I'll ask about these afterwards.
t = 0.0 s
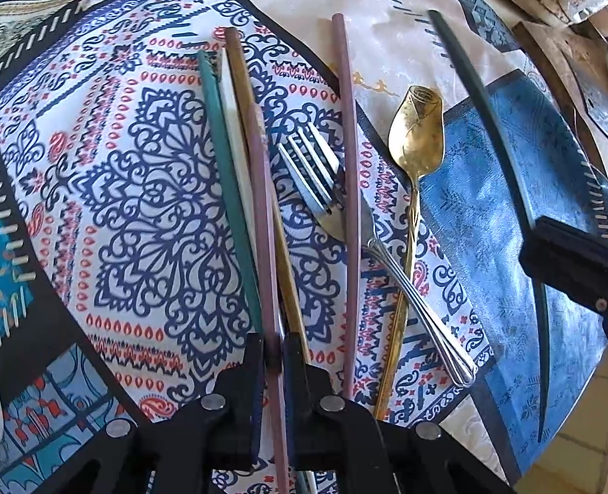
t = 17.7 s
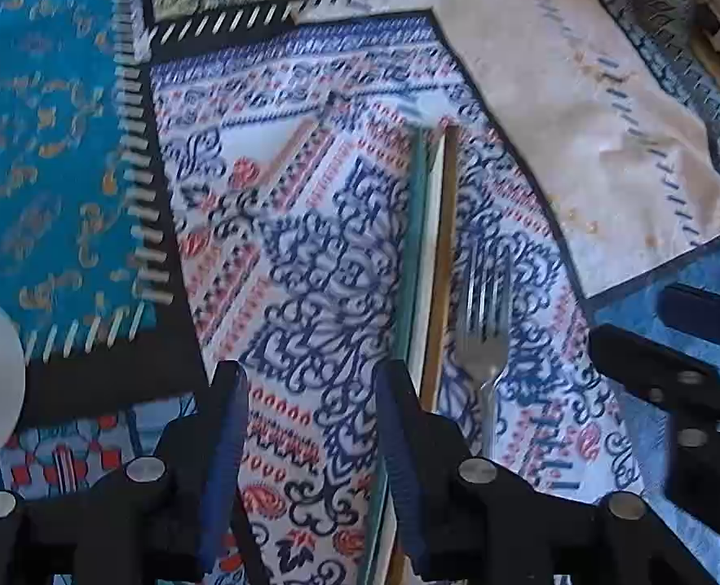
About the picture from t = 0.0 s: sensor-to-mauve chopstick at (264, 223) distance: 4.8 inches
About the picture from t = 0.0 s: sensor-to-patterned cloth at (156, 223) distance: 4.8 inches
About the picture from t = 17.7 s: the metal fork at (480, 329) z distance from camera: 8.1 inches
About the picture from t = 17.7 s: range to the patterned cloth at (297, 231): 8.2 inches
